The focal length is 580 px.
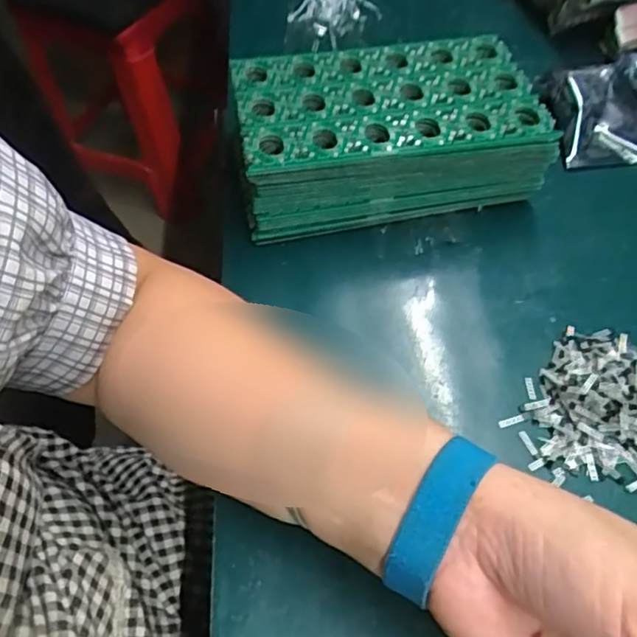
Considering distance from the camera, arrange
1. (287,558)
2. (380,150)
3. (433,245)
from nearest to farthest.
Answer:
(287,558)
(380,150)
(433,245)

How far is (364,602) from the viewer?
0.895 ft

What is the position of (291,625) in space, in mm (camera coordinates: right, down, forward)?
(-12, 141, 267)

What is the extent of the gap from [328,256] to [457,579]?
0.806 ft

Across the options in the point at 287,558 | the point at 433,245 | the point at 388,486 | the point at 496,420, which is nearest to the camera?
the point at 388,486

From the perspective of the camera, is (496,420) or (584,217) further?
(584,217)

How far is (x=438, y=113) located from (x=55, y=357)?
0.288 meters

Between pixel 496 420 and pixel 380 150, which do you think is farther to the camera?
pixel 380 150

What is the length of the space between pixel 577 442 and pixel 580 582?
0.153 metres

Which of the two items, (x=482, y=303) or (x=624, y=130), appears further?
(x=624, y=130)

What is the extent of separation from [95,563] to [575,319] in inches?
12.91

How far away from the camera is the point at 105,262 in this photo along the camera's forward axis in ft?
0.961

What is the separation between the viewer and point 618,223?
431mm

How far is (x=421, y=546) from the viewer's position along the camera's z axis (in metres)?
0.211

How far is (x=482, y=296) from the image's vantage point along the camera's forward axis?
0.384m

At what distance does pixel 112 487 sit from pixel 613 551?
1.089 feet

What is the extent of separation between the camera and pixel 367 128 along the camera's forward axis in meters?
0.388

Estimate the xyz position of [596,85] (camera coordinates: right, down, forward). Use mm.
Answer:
(249, -208, 520)

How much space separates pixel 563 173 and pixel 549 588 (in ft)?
1.216

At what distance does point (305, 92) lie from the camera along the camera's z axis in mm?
412

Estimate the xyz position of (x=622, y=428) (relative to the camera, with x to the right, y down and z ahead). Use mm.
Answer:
(168, 61, 322)

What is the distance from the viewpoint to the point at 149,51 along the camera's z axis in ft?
4.106

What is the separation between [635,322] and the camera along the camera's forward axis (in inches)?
14.61
